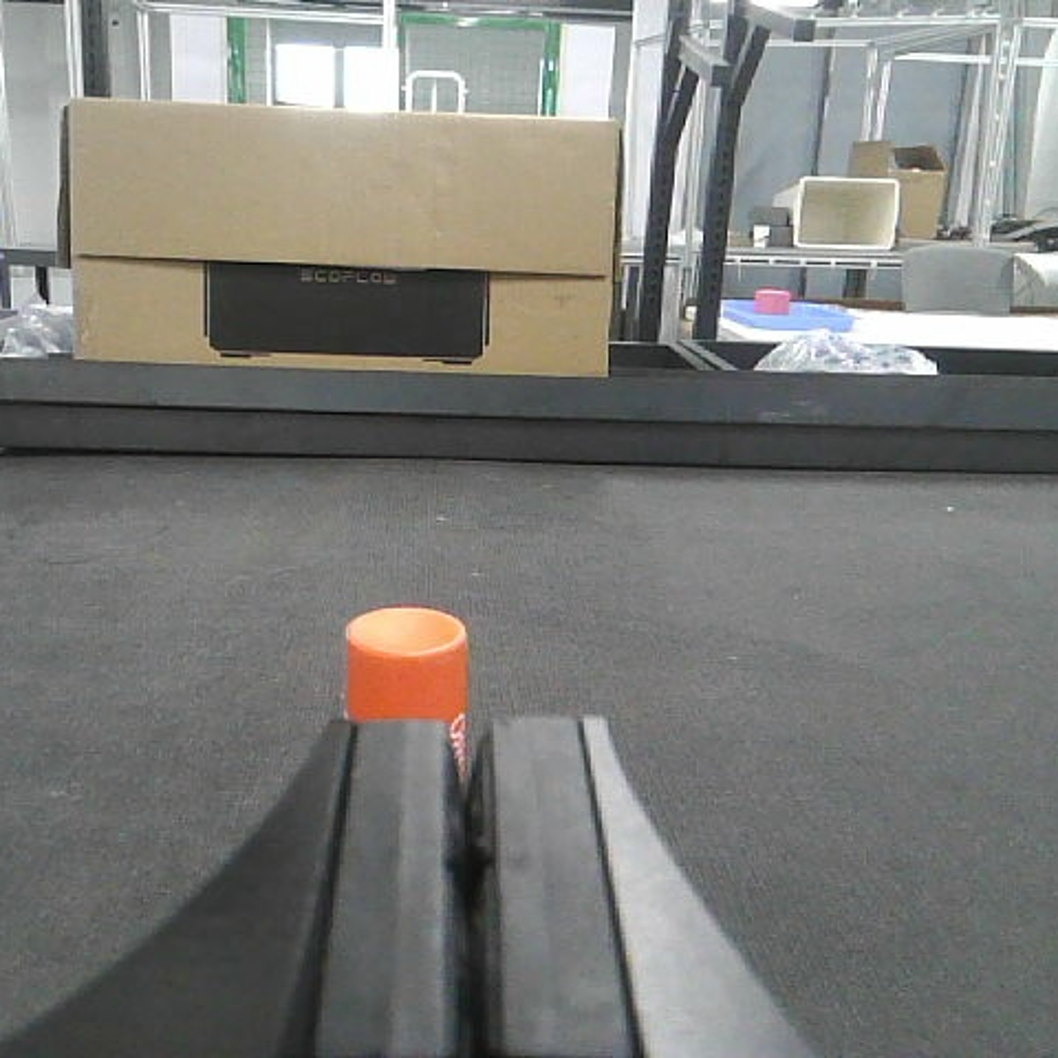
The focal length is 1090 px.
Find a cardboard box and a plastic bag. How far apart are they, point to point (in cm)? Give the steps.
Cardboard box: at (283, 236), depth ≈ 88.7 cm
Plastic bag: at (816, 351), depth ≈ 159.9 cm
Difference across the image ≈ 67.4 cm
Depth difference = 159.9 - 88.7 = 71.2 cm
Distance = √(difference across the image² + depth difference²) = √(67.4² + 71.2²) = 98.0 cm
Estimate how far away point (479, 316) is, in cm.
90.9
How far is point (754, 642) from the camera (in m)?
0.579
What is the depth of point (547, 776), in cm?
9.7
